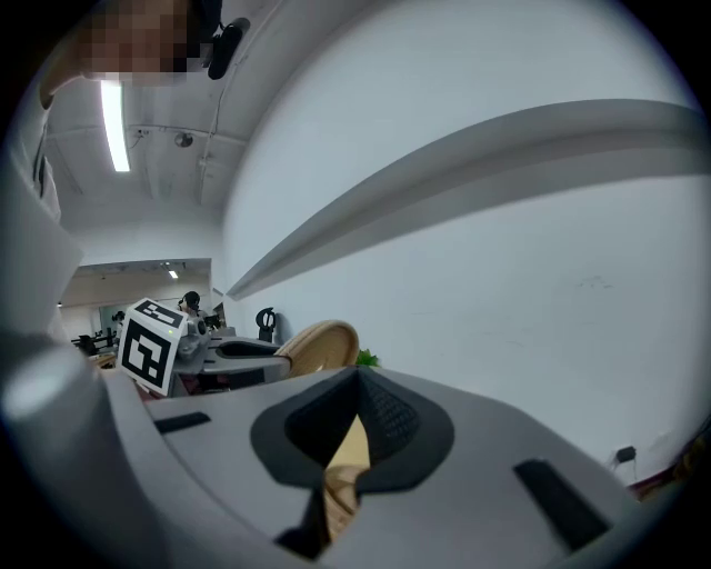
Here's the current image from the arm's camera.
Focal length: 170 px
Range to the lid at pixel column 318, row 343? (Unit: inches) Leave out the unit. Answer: 9.1
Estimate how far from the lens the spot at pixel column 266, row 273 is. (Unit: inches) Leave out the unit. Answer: 57.3
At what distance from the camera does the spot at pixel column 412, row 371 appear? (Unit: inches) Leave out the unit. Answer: 23.2
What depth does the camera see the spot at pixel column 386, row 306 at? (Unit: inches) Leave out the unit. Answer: 25.9
